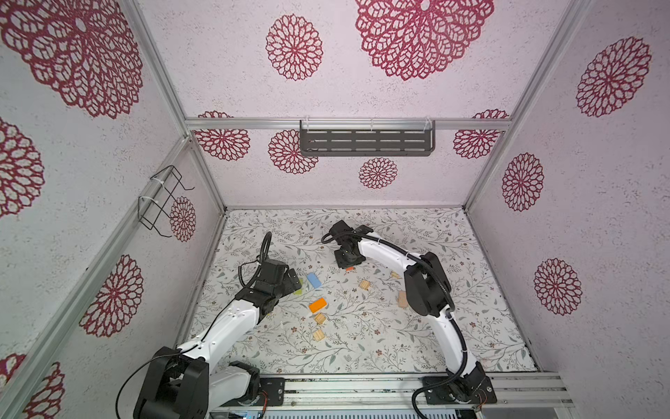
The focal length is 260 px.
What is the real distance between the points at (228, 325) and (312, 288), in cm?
47.5
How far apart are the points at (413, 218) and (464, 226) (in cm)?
22.7
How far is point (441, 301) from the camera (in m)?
0.616
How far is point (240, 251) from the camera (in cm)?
108.2
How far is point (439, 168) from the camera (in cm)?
113.2
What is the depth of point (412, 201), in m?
1.277
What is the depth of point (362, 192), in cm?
123.8
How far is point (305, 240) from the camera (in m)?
1.116
